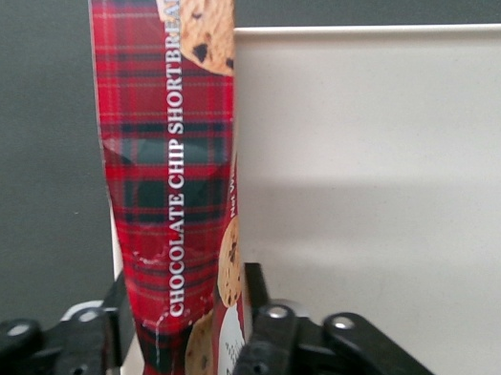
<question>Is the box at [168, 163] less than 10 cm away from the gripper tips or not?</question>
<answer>yes</answer>
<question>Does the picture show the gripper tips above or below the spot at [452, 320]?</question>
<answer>above</answer>
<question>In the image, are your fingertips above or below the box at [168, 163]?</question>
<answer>below</answer>
